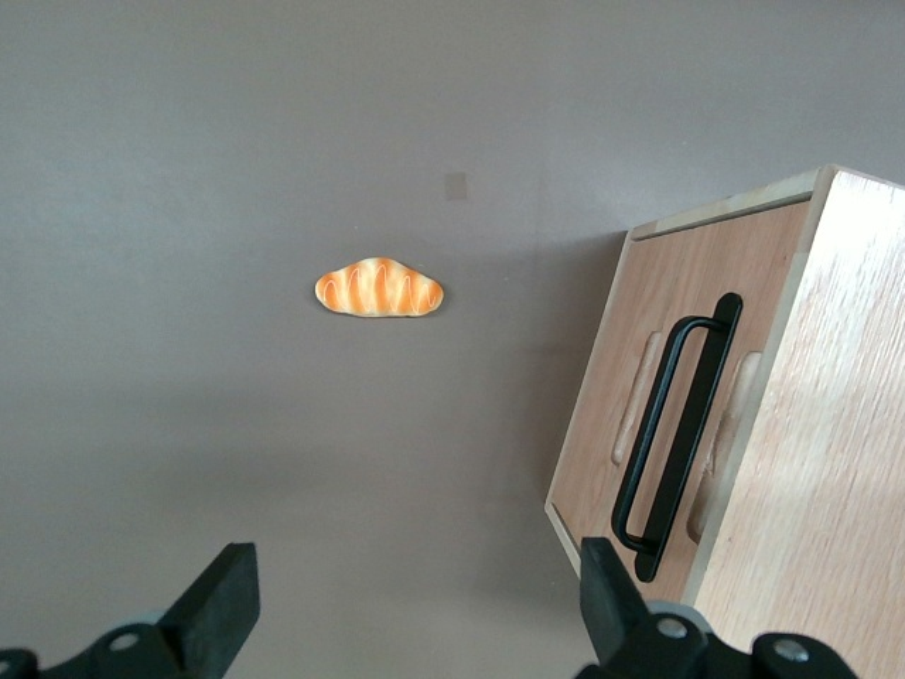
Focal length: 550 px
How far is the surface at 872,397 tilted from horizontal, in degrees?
1

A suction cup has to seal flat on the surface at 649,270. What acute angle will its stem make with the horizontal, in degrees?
0

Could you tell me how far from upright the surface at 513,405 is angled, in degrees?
90

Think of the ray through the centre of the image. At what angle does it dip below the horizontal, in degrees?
85

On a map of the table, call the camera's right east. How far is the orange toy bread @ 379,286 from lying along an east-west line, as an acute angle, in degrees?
0

